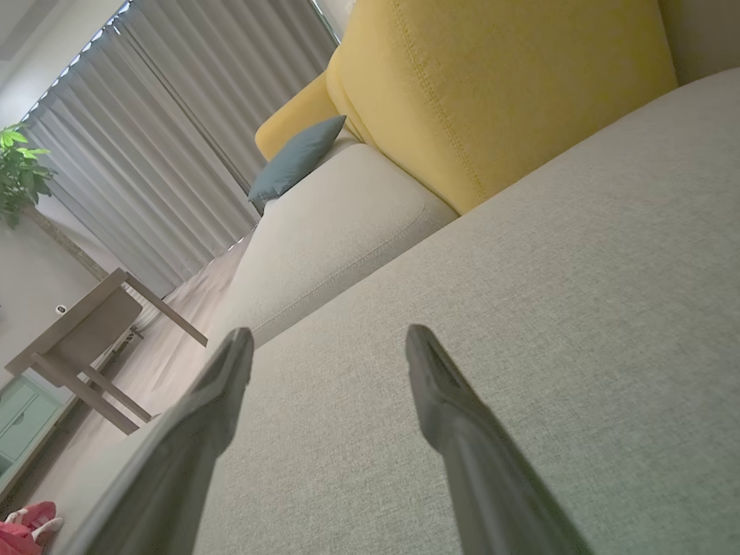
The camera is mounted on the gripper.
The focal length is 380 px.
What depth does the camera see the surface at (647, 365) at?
I'd estimate 7.7 in.
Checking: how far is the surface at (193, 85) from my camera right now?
Somewhere near 130.8 in.
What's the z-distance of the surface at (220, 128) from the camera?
137.2 in from the camera.
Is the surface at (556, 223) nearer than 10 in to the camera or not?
No.
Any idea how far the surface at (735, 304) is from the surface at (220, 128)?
Approximately 153.6 in.
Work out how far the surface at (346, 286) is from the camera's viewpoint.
25.8 in from the camera.
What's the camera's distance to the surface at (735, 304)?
Looks like 7.7 in.
